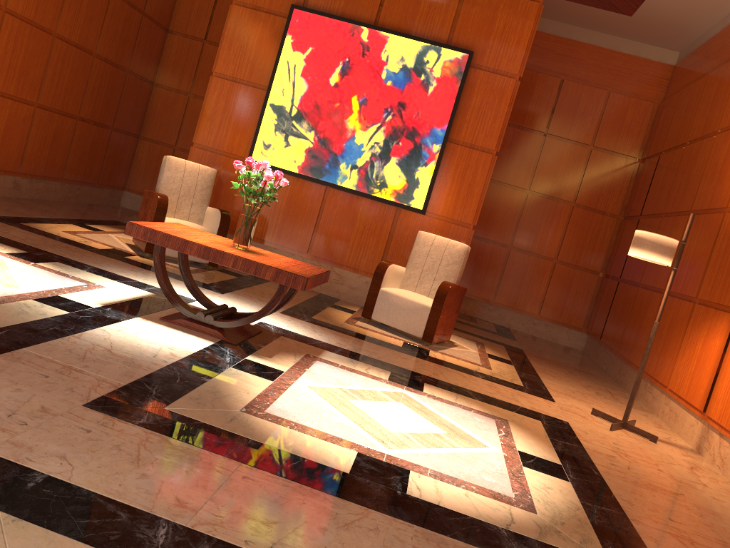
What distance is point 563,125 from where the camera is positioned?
8.54 metres

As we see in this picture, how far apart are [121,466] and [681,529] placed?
8.30 feet

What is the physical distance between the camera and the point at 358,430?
118 inches

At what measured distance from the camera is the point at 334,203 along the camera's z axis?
22.2 feet

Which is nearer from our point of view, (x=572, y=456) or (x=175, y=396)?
(x=175, y=396)

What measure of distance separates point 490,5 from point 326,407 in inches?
193

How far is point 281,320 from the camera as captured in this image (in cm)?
489

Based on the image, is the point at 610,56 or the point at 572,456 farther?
the point at 610,56

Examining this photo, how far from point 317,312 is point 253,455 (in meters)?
3.27

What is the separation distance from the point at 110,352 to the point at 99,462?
44.4 inches

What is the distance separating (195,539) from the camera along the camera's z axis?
1.76 metres

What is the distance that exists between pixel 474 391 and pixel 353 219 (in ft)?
9.11

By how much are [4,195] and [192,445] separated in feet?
19.4

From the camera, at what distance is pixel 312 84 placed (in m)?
6.70

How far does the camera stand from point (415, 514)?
231 centimetres

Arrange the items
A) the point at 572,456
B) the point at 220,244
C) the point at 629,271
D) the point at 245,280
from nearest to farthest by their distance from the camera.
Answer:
the point at 572,456 < the point at 220,244 < the point at 245,280 < the point at 629,271

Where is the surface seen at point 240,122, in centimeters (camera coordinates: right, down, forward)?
(-135, -137, 688)

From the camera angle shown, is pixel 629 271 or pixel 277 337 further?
pixel 629 271

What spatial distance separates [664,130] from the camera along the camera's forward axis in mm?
7805

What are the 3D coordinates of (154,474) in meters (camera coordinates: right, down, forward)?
(-0.68, 0.73, 2.04)

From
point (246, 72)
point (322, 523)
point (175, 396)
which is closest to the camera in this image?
point (322, 523)

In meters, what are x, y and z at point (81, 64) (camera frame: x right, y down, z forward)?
(-3.39, -2.20, 7.56)

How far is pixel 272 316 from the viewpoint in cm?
495
